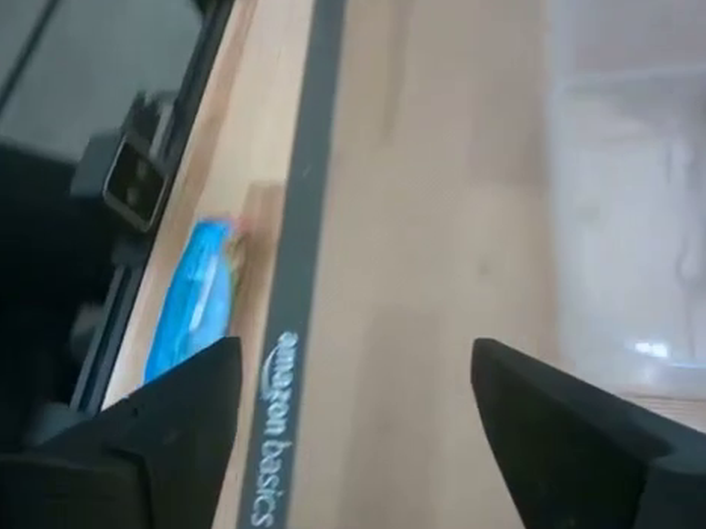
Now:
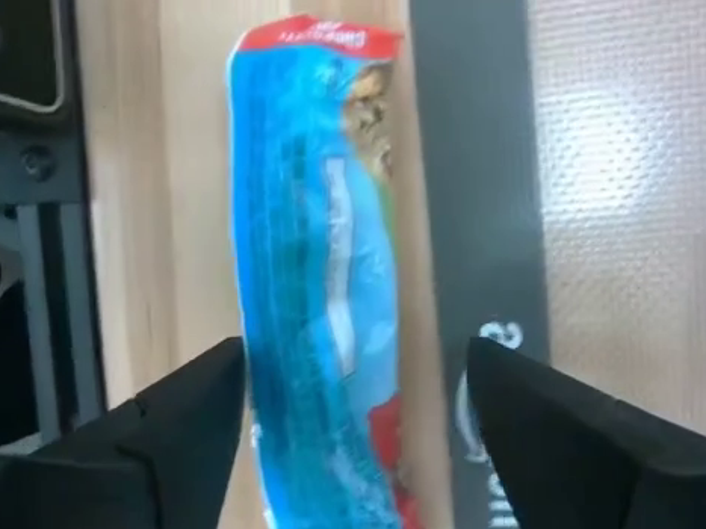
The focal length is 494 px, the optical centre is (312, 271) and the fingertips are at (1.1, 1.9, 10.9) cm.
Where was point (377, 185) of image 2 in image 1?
[230, 275]
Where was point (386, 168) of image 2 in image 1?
[235, 270]
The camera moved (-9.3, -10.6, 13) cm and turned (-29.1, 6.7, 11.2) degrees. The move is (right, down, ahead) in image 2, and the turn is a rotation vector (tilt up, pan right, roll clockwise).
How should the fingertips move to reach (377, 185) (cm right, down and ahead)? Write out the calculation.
Match in image 1: (230, 275)
Lens distortion: small
Without the rotation = (230, 275) rotated by (29.1, -6.7, -11.2) degrees = (129, 25)
Shift in x = 129 - 377 = -248 px
Pixels from centre = 129 - 312 = -183 px
Depth = (focal length * move right - pixels from centre * move ahead) / shift = (494 * (-9.3) - (-183) * 13) / (-248) = (-4594.2 - (-2379)) / (-248) = -2215.2 / (-248) = 8.9 cm
Right of the camera = (x - centre x) * depth / focal length = (377 - 312) * 8.9 / 494 = 1.2 cm
Down from the camera = (y - centre y) * depth / focal length = (185 - 271) * 8.9 / 494 = -1.5 cm
Offset = (right, down, depth) - fingertips = (1.2, -1.5, 8.9) - (1.1, 1.9, 10.9) = (0.1, -3.4, -2.0) cm
Is that point where the fingertips would close? no
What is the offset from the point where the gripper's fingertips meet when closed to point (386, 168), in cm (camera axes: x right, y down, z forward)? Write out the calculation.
Match in image 1: (235, 270)
Lens distortion: small
Without the rotation = (235, 270) rotated by (29.1, -6.7, -11.2) degrees = (132, 18)
Shift in x = 132 - 386 = -254 px
Pixels from centre = 132 - 312 = -180 px
Depth = (focal length * move right - pixels from centre * move ahead) / shift = (494 * (-9.3) - (-180) * 13) / (-254) = (-4594.2 - (-2340)) / (-254) = -2254.2 / (-254) = 8.9 cm
Right of the camera = (x - centre x) * depth / focal length = (386 - 312) * 8.9 / 494 = 1.3 cm
Down from the camera = (y - centre y) * depth / focal length = (168 - 271) * 8.9 / 494 = -1.9 cm
Offset = (right, down, depth) - fingertips = (1.3, -1.9, 8.9) - (1.1, 1.9, 10.9) = (0.2, -3.8, -2.0) cm
Is that point where the fingertips would close? no
